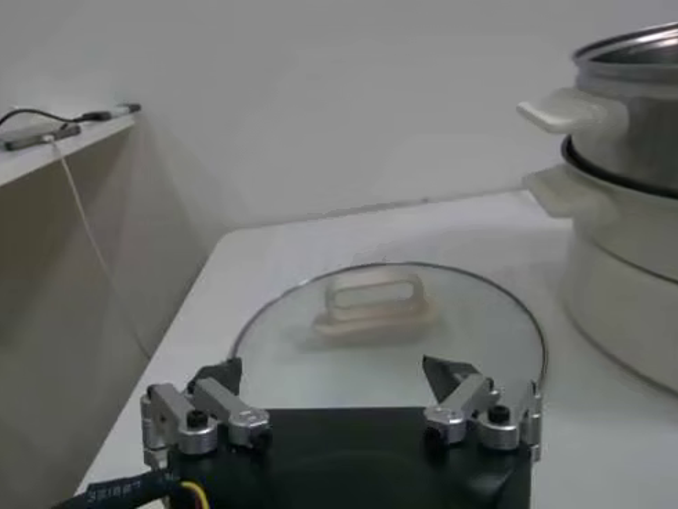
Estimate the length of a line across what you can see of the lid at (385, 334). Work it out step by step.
Actual span ≈ 28.7 cm
Edge pixels: (238, 337), (539, 332)
Apparent span = sqrt((539 - 238)^2 + (337 - 332)^2) = 301 px
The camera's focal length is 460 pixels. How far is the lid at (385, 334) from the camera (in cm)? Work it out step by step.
Depth = focal length * actual span / apparent span = 460 * 28.7 / 301 = 43.9 cm
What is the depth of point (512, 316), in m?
0.426
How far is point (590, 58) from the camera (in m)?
0.365
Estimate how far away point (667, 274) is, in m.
0.286
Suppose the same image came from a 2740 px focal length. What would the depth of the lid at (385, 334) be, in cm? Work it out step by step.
Depth = focal length * actual span / apparent span = 2740 * 28.7 / 301 = 261.3 cm
